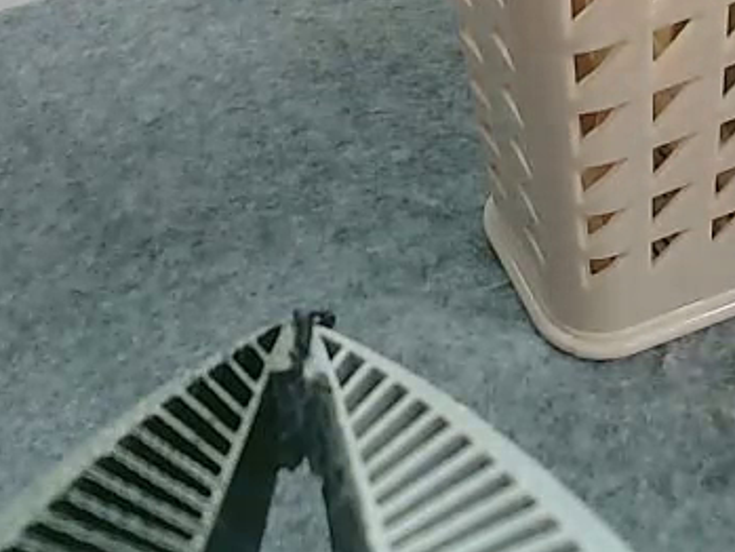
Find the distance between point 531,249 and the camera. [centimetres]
25.1 centimetres

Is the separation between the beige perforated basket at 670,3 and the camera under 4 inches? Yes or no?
no

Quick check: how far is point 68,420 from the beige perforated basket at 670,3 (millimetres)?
200 millimetres

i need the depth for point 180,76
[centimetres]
38.8 centimetres

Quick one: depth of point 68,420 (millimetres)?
280 millimetres

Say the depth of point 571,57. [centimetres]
18.3 centimetres

